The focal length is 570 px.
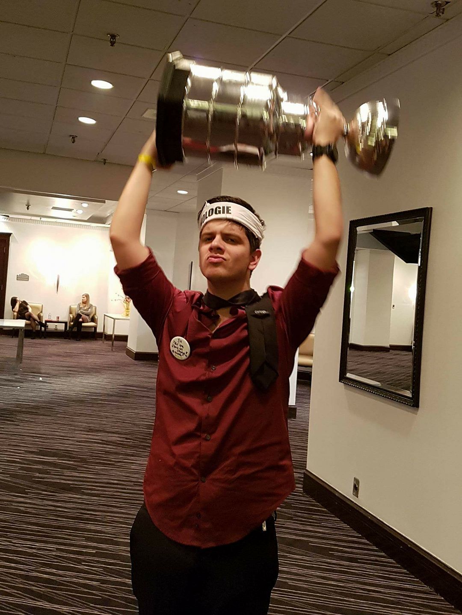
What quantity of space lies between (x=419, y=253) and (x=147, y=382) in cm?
640

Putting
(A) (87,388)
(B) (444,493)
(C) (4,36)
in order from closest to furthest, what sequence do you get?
1. (B) (444,493)
2. (C) (4,36)
3. (A) (87,388)

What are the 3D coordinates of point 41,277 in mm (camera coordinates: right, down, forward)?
(-5235, -822, 15797)

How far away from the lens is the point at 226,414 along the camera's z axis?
4.32 feet

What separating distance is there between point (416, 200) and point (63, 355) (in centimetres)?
965

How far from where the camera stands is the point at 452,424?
115 inches

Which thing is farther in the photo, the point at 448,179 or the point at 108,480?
the point at 108,480

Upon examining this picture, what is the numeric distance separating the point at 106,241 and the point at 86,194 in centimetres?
880

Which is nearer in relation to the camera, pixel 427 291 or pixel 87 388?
pixel 427 291

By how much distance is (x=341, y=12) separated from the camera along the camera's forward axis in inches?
121

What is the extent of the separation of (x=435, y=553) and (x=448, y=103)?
93.8 inches

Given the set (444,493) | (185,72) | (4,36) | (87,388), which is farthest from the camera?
(87,388)

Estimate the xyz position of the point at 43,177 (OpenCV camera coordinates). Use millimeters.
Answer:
(-2432, -1695, 7406)

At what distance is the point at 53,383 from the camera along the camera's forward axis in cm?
833

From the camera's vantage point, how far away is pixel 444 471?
2955 mm

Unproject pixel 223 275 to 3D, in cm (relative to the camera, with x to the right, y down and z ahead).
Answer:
(-2, -8, 137)

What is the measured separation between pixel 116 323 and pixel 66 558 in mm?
12160

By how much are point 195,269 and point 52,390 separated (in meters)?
2.90

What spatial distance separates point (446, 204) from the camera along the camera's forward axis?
9.96 ft

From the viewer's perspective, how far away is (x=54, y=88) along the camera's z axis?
15.7 feet

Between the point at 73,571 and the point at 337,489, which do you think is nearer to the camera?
the point at 73,571

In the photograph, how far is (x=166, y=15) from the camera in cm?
328

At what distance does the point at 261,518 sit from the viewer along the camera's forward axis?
51.9 inches
